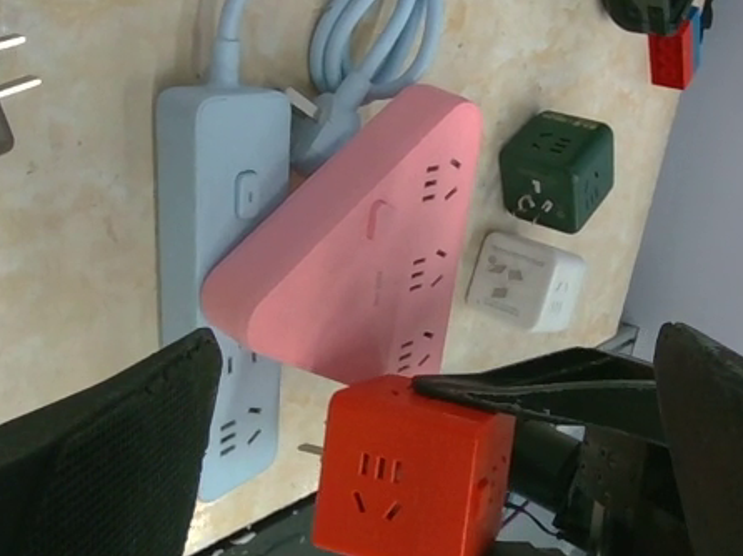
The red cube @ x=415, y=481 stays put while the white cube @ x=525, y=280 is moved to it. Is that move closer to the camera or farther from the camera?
Closer
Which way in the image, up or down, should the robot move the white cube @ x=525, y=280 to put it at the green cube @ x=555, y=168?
Up
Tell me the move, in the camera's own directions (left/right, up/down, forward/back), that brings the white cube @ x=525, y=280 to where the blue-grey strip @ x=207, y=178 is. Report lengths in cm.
Left: 13.7 cm, up: 4.6 cm, back: 21.5 cm
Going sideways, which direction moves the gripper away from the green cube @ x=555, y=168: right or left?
Left
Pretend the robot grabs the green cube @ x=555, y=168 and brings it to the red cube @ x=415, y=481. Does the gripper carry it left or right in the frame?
Left
